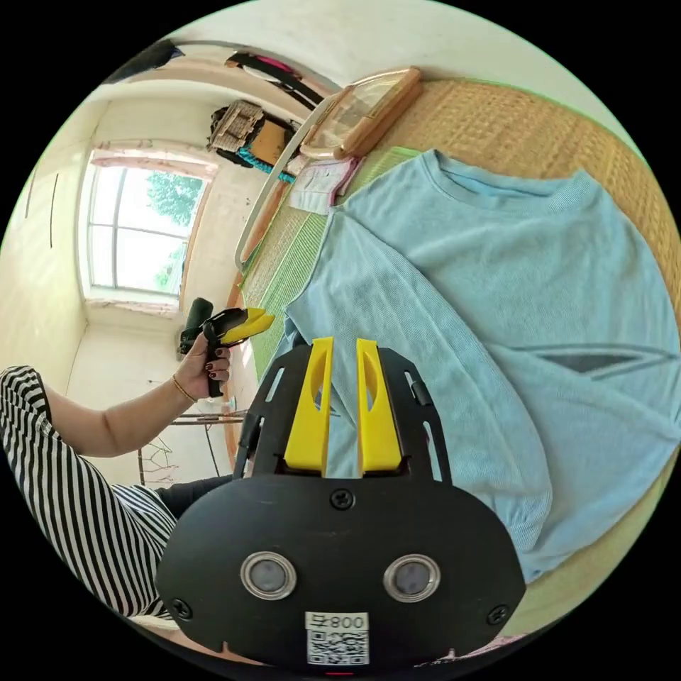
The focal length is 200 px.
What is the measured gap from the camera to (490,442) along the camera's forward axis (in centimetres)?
16.2

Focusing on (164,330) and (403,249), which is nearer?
(403,249)

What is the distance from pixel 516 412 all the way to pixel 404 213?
1.074ft

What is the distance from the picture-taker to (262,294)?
0.723 metres

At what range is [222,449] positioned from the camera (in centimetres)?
321.2

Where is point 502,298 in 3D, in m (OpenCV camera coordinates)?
(0.174, -0.053, 0.173)

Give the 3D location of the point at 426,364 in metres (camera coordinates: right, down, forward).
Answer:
(0.101, 0.021, 0.228)

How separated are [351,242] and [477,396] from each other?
0.330m

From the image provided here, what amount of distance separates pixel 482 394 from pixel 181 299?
4.629 m

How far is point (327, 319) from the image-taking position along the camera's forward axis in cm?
35.2

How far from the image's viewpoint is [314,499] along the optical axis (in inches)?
1.76

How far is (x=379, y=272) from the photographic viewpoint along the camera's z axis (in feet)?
0.959

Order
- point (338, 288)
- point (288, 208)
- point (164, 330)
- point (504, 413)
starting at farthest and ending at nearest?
point (164, 330) → point (288, 208) → point (338, 288) → point (504, 413)

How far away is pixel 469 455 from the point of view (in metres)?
0.174

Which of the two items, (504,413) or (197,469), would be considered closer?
(504,413)

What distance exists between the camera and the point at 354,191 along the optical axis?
0.390 m

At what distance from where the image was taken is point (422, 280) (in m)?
0.242

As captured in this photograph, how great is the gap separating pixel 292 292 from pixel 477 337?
1.616ft

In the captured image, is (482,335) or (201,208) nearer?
(482,335)

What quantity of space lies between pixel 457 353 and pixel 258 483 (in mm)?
221

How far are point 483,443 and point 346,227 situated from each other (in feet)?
1.381

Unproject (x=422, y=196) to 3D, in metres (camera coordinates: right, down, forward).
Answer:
(0.129, -0.245, 0.256)

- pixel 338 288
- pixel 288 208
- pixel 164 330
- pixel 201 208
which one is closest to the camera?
pixel 338 288
